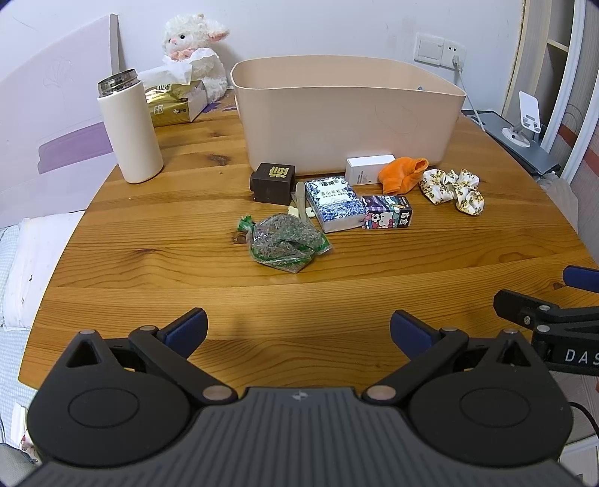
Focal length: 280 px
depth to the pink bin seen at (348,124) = 10.4 inches
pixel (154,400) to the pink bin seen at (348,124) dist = 10.9 inches
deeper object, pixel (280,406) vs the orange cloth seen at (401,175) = The orange cloth seen at (401,175)
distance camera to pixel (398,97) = 9.6 inches
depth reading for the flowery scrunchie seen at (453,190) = 11.2 inches
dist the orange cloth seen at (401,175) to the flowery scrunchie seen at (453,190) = 2.7 inches
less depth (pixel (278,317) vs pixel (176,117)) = Pixel (278,317)
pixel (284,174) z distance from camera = 10.9 inches
